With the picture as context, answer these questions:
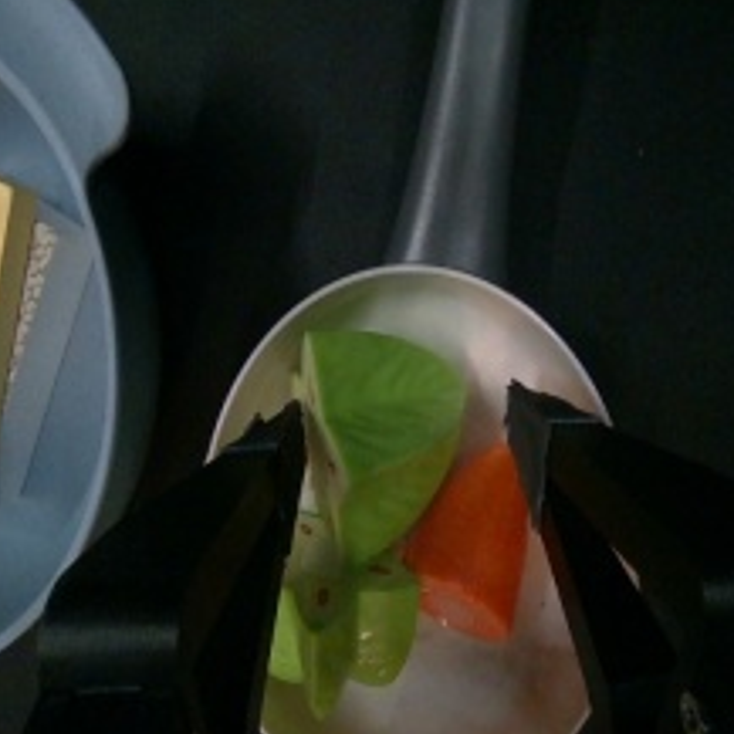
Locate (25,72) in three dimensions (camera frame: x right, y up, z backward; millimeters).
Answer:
(-69, 45, -108)

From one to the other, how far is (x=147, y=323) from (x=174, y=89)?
6.6 centimetres

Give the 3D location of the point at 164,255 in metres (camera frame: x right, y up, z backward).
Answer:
(-0.062, 0.026, -0.164)

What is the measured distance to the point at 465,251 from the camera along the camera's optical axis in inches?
5.80

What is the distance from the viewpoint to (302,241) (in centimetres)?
16.0

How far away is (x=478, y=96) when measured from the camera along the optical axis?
14.3 cm

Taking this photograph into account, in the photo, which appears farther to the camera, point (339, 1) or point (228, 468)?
point (339, 1)

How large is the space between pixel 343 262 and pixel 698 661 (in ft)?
0.378

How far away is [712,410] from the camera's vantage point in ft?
0.496

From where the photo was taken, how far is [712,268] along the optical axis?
0.149m

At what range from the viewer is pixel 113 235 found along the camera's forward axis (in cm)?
11.5

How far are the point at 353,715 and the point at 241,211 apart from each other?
116 mm

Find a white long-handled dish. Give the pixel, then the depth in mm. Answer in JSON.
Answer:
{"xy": [461, 164], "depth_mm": 146}

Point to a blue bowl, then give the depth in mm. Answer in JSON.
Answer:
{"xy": [99, 231], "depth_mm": 110}

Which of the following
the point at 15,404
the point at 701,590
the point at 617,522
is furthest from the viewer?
the point at 15,404

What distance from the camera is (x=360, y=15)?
0.504 feet

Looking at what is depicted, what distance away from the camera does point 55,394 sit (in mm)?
154

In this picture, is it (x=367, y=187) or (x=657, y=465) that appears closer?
(x=657, y=465)

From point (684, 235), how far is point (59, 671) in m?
0.164
